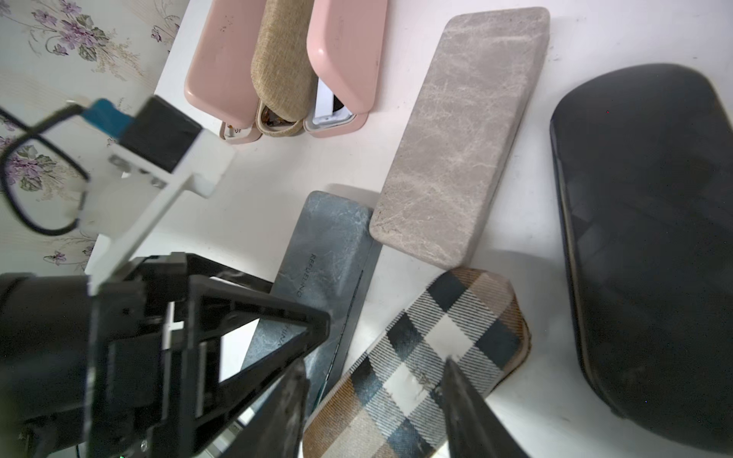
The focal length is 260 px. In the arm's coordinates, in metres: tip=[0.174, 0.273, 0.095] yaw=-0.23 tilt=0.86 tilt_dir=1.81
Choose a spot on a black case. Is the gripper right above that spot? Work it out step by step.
Black case: at (650, 237)
Going straight down, the gripper lands at: (409, 353)
Offset right in the picture: about 0.106 m
Offset up in the picture: about 0.049 m
Picture right, in the arm's axes = (cos(yaw), sin(yaw)) = (cos(-0.23), sin(-0.23)) = (0.974, -0.228)
Picture up, in the arm's axes = (-sin(yaw), cos(yaw)) = (0.228, 0.974)
Move = offset right * picture right + offset up * picture up = 0.106 * (0.974, -0.228) + 0.049 * (0.228, 0.974) = (0.114, 0.024) m
Target = tip + move = (0.174, 0.273) + (0.114, 0.024) = (0.288, 0.297) m
Distance to move = sqrt(0.114^2 + 0.024^2) = 0.116 m
Lined up (within 0.02 m)? 0.116 >= 0.02, so no
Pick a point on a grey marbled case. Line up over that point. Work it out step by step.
Grey marbled case: at (460, 131)
Going straight down, the gripper lands at: (409, 353)
Offset right in the picture: about 0.036 m
Offset up in the picture: about 0.121 m
Picture right, in the arm's axes = (cos(yaw), sin(yaw)) = (cos(-0.23), sin(-0.23)) = (0.974, -0.228)
Picture up, in the arm's axes = (-sin(yaw), cos(yaw)) = (0.228, 0.974)
Move = offset right * picture right + offset up * picture up = 0.036 * (0.974, -0.228) + 0.121 * (0.228, 0.974) = (0.063, 0.110) m
Target = tip + move = (0.174, 0.273) + (0.063, 0.110) = (0.237, 0.383) m
Distance to move = sqrt(0.063^2 + 0.110^2) = 0.127 m
Lined up before the move (within 0.02 m)? 0.127 >= 0.02, so no
